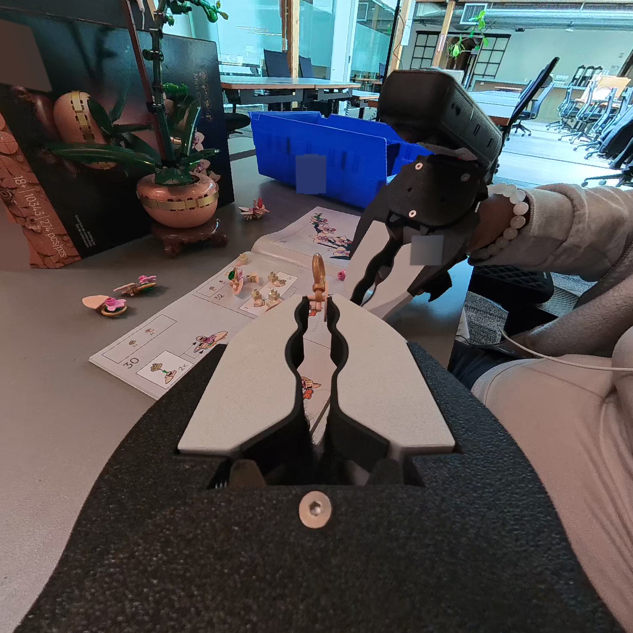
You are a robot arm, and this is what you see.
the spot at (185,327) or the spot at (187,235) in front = The spot at (185,327).
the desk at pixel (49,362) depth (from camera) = 19.9 cm.
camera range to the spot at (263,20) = 427.5 cm.
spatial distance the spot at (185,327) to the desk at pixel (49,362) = 9.2 cm.
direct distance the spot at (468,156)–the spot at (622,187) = 430.9 cm.
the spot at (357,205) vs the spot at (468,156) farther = The spot at (357,205).
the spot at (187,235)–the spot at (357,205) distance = 27.8 cm.
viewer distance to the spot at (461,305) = 28.9 cm.
